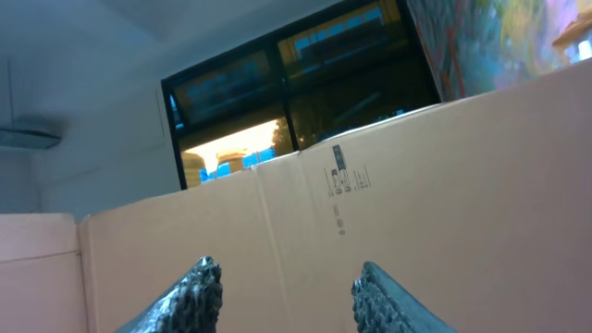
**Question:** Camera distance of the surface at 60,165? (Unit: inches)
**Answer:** 139.9

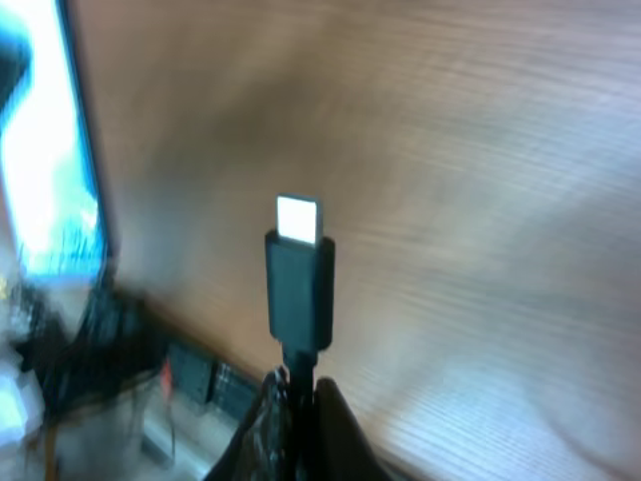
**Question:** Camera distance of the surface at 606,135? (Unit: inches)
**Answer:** 10.8

